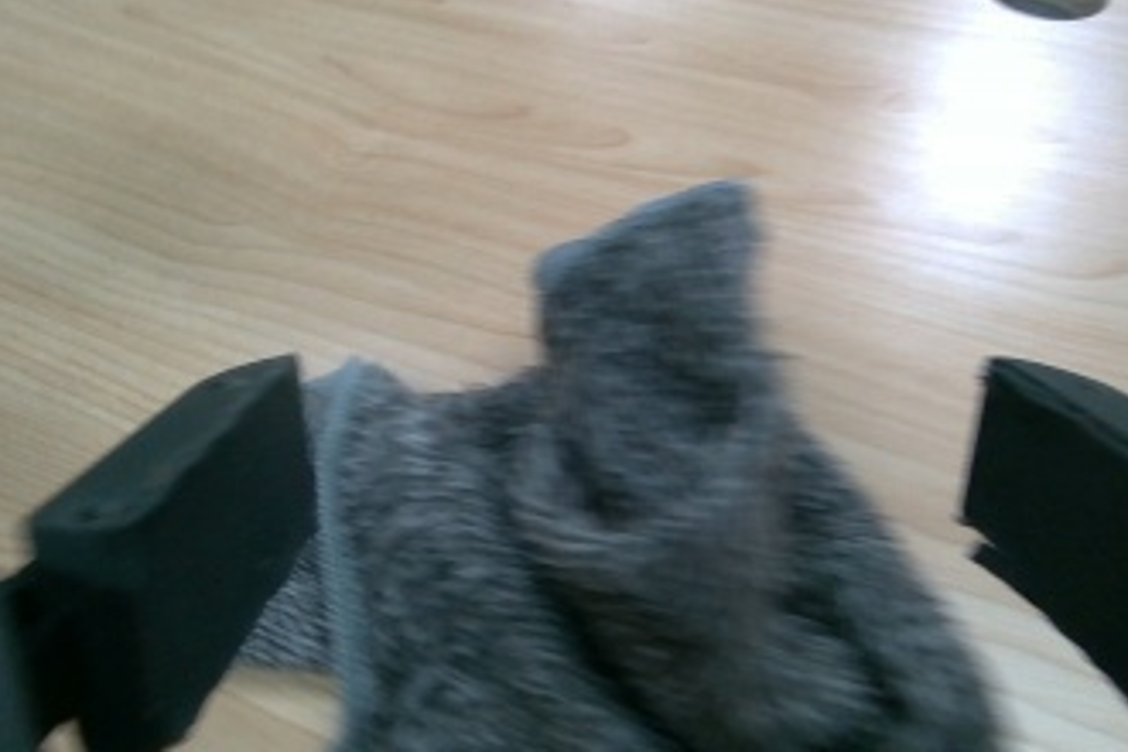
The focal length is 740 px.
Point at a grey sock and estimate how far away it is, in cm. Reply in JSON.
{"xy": [623, 562], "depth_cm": 12.3}
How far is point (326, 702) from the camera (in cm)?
16.3
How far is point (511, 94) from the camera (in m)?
0.292
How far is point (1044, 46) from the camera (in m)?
0.297
